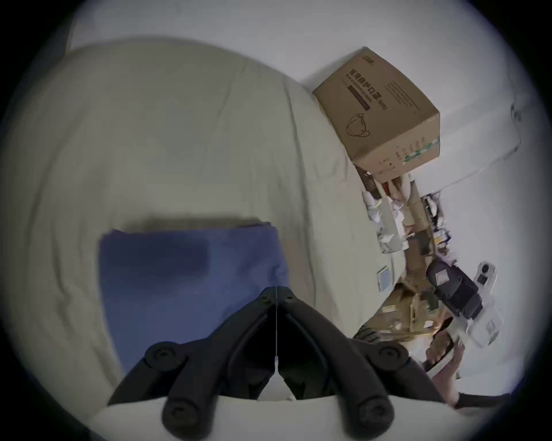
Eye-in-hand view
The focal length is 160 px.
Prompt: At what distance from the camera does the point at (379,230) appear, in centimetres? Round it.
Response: It's 61 centimetres away.

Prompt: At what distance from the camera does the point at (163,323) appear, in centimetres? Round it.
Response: It's 12 centimetres away.

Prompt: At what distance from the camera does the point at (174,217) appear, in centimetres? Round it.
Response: It's 18 centimetres away.

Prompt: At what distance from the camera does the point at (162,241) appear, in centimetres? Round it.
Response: It's 15 centimetres away.

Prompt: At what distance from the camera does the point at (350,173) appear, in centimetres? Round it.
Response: It's 59 centimetres away.

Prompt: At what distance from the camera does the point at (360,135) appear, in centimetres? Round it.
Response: It's 63 centimetres away.

